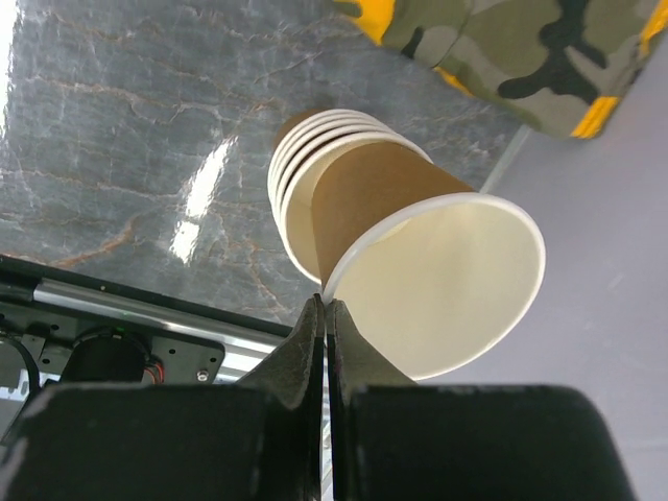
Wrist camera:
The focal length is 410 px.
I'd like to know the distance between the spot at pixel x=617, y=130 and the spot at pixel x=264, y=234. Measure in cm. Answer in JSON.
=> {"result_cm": 31.0}
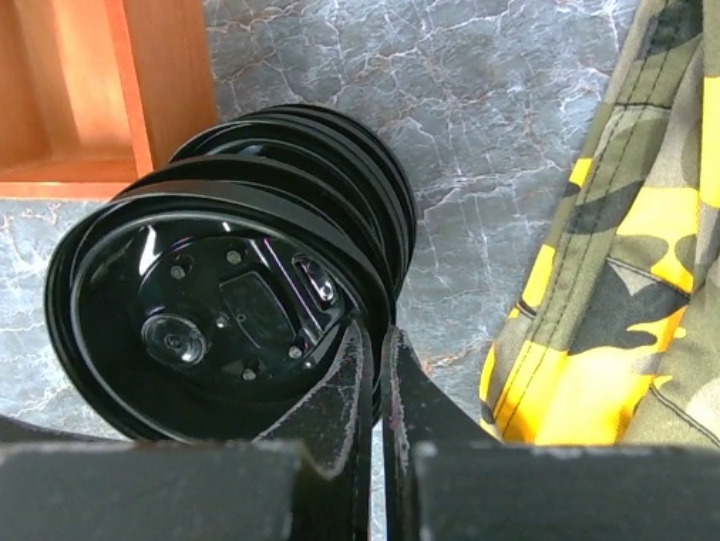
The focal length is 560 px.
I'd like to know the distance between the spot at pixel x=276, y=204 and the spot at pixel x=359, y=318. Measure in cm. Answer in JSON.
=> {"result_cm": 3.6}
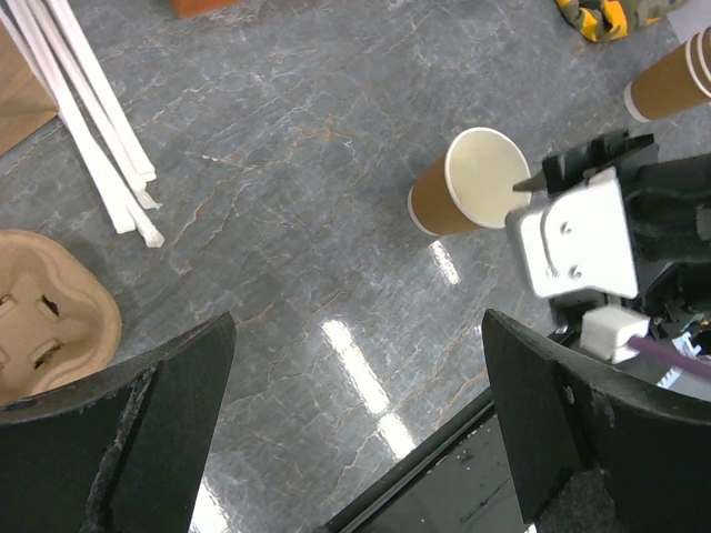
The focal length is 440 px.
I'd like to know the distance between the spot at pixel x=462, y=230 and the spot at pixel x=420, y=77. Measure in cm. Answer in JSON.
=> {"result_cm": 18.9}
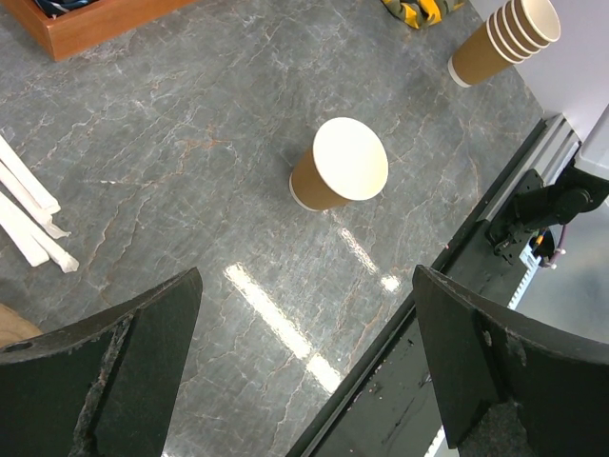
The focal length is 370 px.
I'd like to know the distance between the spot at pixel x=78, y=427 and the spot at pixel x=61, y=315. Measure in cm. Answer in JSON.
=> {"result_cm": 29.7}
